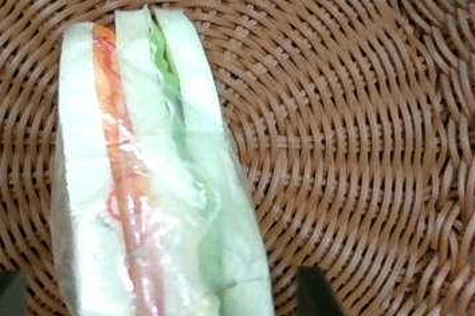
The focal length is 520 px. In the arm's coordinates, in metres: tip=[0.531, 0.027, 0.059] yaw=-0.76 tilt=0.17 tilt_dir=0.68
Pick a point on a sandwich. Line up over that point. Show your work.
Sandwich: at (157, 230)
Spot straight below the gripper: (156, 257)
Error right in the picture ≈ 0.002 m
Error up in the picture ≈ 0.016 m
Picture right, in the arm's axes = (cos(yaw), sin(yaw)) = (cos(-0.76), sin(-0.76)) = (0.725, -0.689)
Picture up, in the arm's axes = (-sin(yaw), cos(yaw)) = (0.689, 0.725)
Move = error right * picture right + error up * picture up = 0.002 * (0.725, -0.689) + 0.016 * (0.689, 0.725) = (0.012, 0.010) m
New position = tip + move = (0.531, 0.027) + (0.012, 0.010) = (0.543, 0.037) m
Distance to move = sqrt(0.012^2 + 0.010^2) = 0.016 m
Lined up before moving (within 0.02 m)? 0.016 < 0.02, so yes
